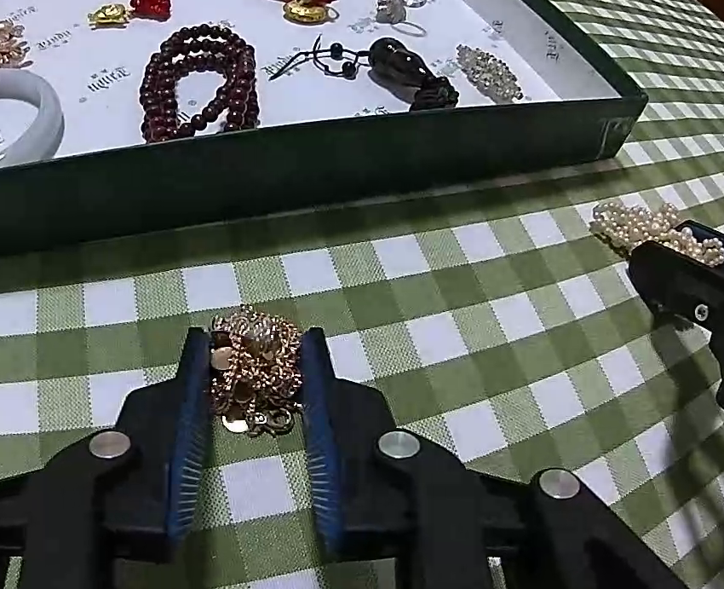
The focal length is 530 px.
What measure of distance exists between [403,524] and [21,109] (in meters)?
0.193

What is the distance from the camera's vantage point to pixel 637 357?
6.24 inches

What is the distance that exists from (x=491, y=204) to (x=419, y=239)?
0.116 feet

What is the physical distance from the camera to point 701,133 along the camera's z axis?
256 mm

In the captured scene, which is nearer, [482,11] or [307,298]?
[307,298]

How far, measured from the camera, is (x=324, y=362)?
108 millimetres

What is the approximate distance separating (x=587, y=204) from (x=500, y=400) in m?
0.097

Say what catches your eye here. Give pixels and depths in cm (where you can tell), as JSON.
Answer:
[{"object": "tangled gold chain", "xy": [256, 373]}, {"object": "shallow dark green tray", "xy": [171, 203], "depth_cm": 13.8}, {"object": "pearl necklace", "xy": [631, 220]}]

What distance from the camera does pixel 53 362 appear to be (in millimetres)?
119

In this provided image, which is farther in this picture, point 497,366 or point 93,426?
point 497,366

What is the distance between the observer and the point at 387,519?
2.87 inches

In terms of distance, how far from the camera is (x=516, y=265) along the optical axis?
16.9 cm

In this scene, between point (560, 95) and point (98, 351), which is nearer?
point (98, 351)

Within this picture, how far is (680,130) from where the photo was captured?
0.821 feet

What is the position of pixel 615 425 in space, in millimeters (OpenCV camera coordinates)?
(78, 41, 144)

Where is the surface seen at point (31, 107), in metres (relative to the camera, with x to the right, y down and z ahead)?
(-0.126, -0.070, 0.164)

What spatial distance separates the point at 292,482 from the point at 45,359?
71 millimetres

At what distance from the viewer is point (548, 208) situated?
18.8cm
